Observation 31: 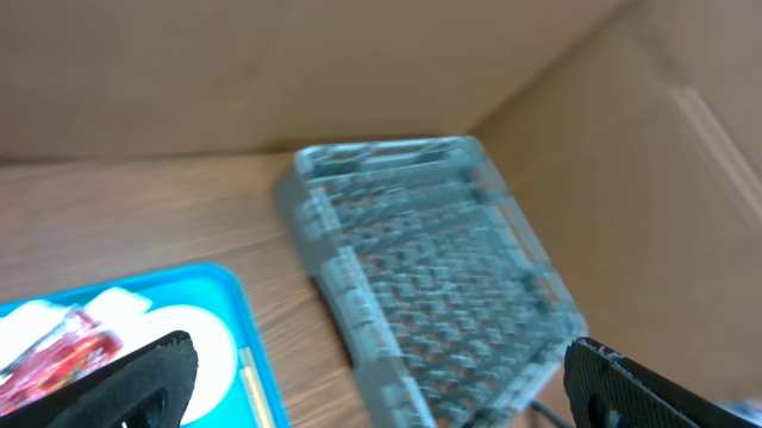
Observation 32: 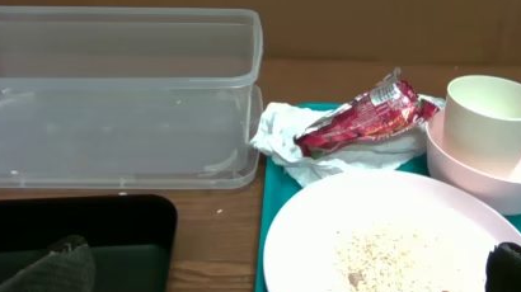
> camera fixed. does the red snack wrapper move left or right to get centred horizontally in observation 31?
right
